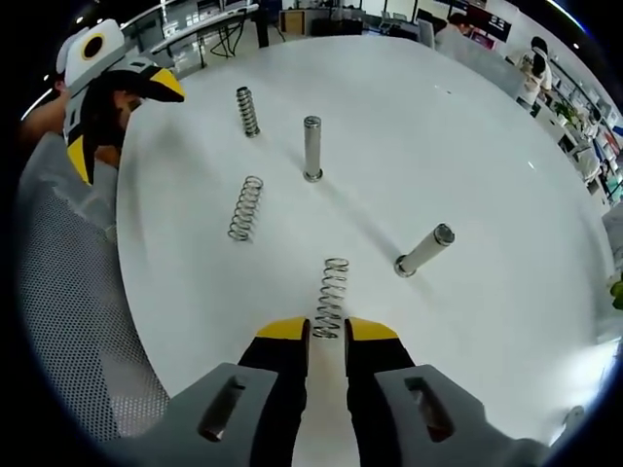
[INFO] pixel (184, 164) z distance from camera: 18.6 centimeters
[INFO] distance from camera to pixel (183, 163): 18.7 centimeters
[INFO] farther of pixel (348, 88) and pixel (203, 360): pixel (348, 88)
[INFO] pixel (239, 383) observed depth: 5.0 centimeters
